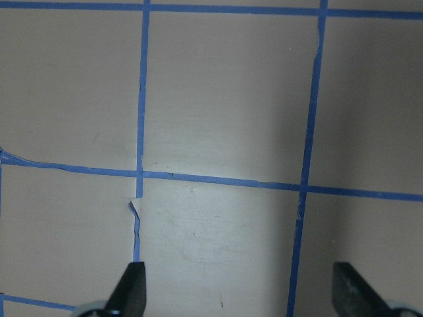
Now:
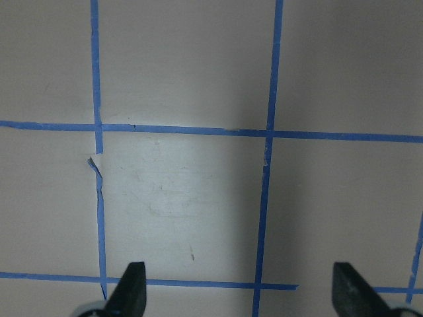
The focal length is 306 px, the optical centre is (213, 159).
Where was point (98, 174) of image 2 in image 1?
[136, 217]
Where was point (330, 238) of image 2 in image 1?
hidden
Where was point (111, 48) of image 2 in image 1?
[156, 103]
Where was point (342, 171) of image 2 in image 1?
[379, 230]
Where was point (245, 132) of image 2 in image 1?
[279, 185]
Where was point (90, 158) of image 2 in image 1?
[130, 201]
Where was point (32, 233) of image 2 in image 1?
[73, 267]
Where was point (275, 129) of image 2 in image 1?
[309, 184]
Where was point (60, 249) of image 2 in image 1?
[97, 284]
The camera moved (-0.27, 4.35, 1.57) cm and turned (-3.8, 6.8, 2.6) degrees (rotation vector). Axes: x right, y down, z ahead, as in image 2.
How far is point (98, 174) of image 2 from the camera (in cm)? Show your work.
Same point in image 1: (136, 217)
Lens distortion: small
Without the rotation = (136, 217) rotated by (3.8, -6.8, -2.6) degrees = (99, 202)
Disparity in y = 202 - 174 = 28 px
Pixels from centre = 202 - 159 = 43 px
Depth = (focal length · move down - pixels from centre · move ahead) / disparity = (306 · 4.35 - 43 · 1.57) / 28 = (1331.1 - 67.51) / 28 = 1263.59 / 28 = 45.1 cm
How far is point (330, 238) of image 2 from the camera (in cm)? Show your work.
Same point in image 1: hidden, so can't triangulate
Estimated depth ≈ 46.5 cm
